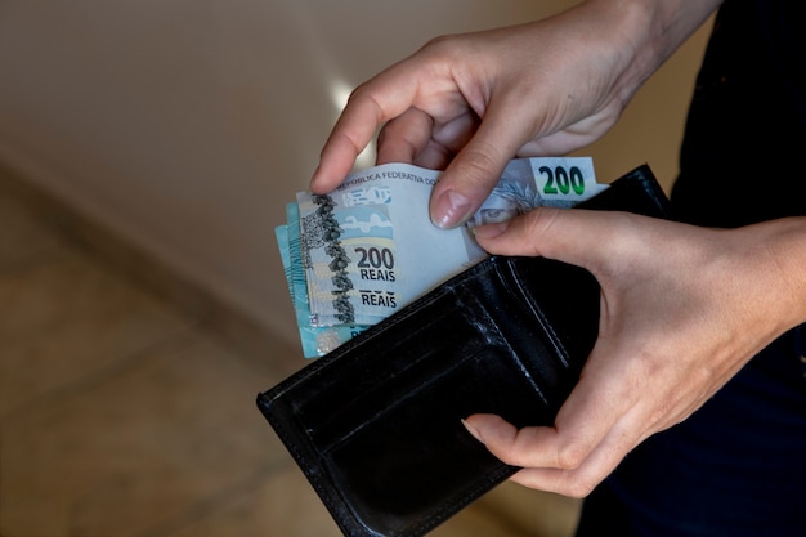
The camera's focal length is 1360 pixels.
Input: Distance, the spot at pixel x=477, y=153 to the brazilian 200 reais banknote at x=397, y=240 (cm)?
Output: 5.1 cm
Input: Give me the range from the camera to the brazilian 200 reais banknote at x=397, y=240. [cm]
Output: 54.5 cm
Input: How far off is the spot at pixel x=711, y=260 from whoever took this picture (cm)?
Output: 46.4 cm
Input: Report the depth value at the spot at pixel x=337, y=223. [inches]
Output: 21.9 in
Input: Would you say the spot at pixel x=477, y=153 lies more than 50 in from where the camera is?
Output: no
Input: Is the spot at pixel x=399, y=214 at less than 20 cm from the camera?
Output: no
